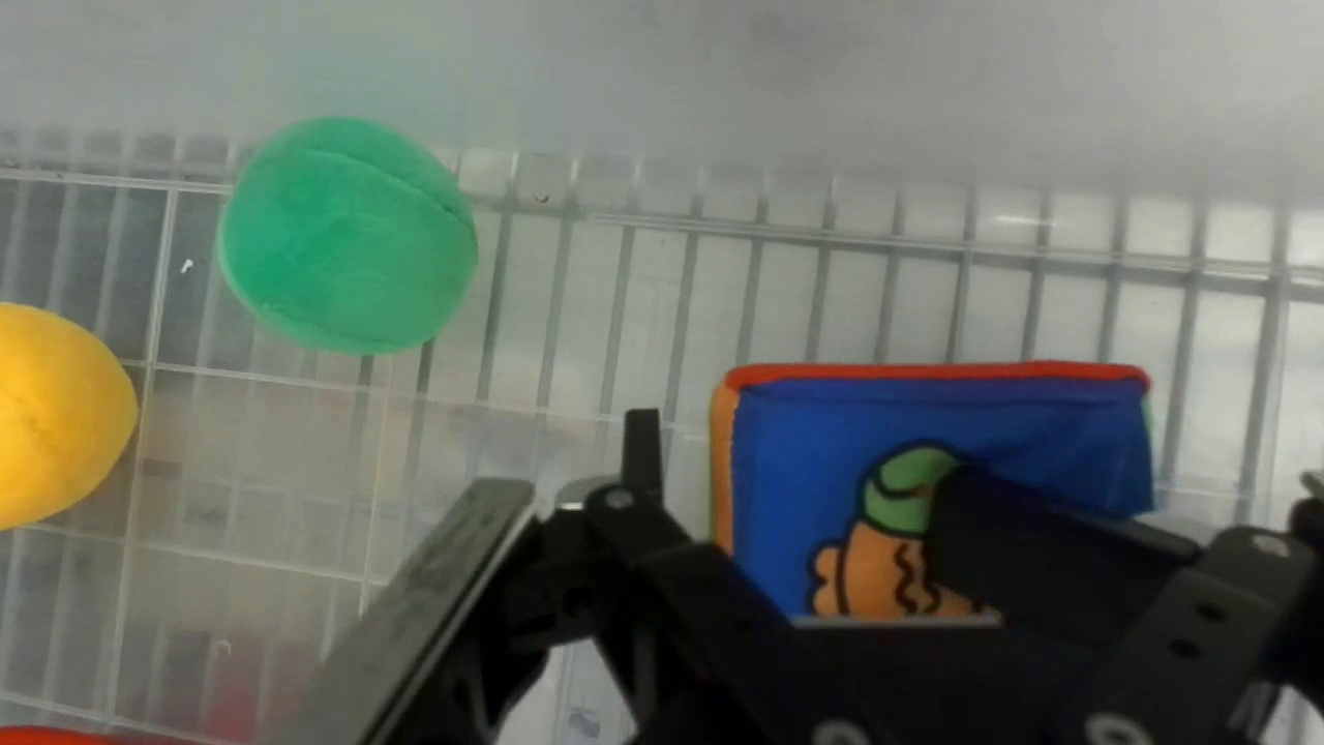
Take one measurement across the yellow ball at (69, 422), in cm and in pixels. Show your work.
True span: about 5.6 cm
Endpoints: (69, 321), (69, 507)
Span in the image = 507 - 321 = 186 px
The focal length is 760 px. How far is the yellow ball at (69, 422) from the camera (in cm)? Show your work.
Distance from the camera = focal length * true span / span in the image = 760 * 5.6 / 186 = 22.9 cm
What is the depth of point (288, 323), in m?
0.194
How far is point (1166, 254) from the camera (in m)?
0.212
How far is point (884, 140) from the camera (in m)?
0.197
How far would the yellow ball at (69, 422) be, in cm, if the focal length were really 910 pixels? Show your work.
Distance from the camera = focal length * true span / span in the image = 910 * 5.6 / 186 = 27.4 cm
